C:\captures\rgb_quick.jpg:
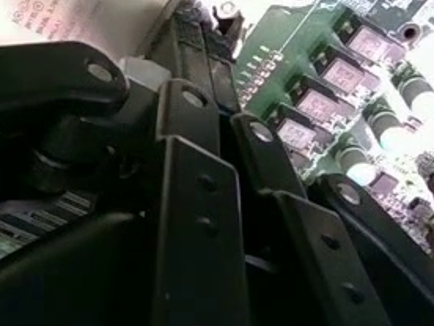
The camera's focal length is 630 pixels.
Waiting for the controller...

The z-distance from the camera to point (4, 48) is 0.099 meters.
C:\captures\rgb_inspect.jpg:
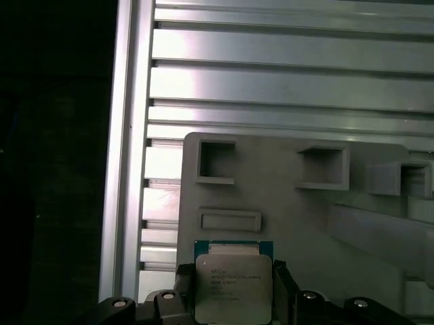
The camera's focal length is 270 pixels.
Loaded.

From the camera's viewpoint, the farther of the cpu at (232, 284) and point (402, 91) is point (402, 91).
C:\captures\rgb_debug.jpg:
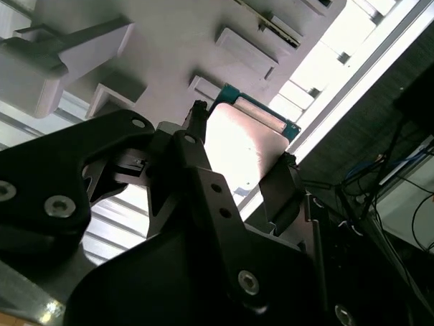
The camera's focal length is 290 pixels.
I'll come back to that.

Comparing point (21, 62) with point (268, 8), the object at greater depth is point (268, 8).
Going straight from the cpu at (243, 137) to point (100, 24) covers 0.145 meters.
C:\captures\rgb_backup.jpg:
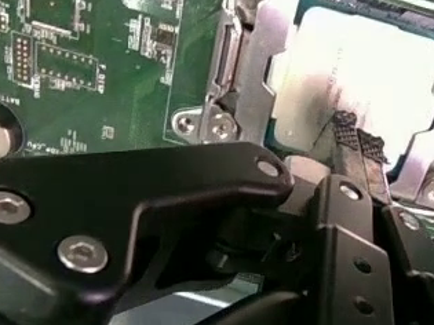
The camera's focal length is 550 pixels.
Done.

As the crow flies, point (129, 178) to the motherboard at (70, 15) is 0.097 meters.
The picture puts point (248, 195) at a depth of 0.104 meters.
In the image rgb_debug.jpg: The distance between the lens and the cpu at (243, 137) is 0.145 meters.
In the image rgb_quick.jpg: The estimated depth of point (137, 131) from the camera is 0.110 meters.
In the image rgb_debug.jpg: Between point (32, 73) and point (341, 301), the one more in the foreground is point (341, 301).
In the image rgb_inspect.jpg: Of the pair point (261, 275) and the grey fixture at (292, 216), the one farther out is the grey fixture at (292, 216).
